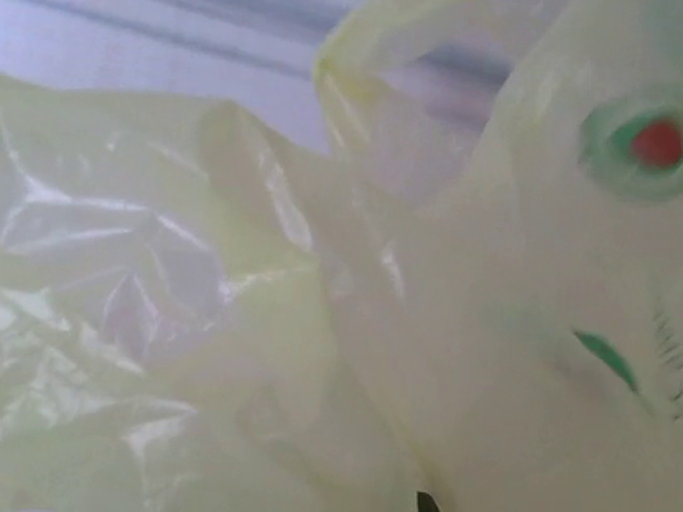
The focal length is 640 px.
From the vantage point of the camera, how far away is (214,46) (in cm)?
47.3

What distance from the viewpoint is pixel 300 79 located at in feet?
1.62

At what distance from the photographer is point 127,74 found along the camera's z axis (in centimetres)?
46.4

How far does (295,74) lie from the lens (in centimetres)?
49.1

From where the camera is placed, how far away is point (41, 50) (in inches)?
17.66

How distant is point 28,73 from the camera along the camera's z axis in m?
0.45

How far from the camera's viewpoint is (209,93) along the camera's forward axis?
481mm

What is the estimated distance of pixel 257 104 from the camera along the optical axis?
0.49 m
